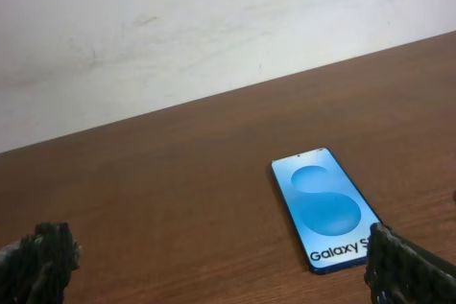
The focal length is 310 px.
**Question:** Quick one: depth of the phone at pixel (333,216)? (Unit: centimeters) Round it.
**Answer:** Around 30 cm.

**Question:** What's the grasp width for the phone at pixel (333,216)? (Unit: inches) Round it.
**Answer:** 3 in, roughly.

